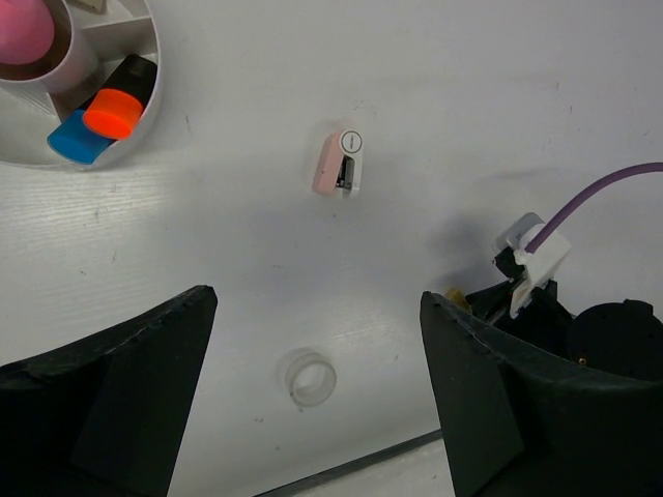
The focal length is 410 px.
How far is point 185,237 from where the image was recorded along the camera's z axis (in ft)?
1.206

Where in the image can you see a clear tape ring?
(310,378)

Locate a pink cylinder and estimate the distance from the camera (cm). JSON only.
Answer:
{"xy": [23, 29], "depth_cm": 19.3}

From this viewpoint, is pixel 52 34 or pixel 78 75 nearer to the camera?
pixel 52 34

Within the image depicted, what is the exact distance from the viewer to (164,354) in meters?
0.108

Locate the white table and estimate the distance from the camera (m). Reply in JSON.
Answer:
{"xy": [487, 93], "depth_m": 0.461}

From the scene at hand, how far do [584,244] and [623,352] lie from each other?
34.0 centimetres

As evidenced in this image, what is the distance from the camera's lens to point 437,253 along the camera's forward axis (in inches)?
18.29

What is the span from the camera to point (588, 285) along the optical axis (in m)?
0.558

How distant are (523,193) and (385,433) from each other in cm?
33.3

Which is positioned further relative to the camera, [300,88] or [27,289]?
[300,88]

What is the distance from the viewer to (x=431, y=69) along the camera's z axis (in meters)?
0.433

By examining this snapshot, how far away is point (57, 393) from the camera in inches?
2.62

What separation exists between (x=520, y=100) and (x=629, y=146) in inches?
7.95

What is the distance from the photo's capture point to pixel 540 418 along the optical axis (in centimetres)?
6.3

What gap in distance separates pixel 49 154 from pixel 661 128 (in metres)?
0.742

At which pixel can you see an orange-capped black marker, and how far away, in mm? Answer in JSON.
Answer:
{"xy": [114, 109], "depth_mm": 239}

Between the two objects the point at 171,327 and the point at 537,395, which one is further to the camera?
the point at 171,327

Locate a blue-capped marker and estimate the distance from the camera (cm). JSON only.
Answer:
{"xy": [78, 137], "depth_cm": 23.3}

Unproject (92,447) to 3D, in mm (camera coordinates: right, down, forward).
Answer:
(-45, 37, 76)

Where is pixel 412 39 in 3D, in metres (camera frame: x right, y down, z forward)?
(0.085, -0.221, 0.421)

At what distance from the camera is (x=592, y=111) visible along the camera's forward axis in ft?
1.708
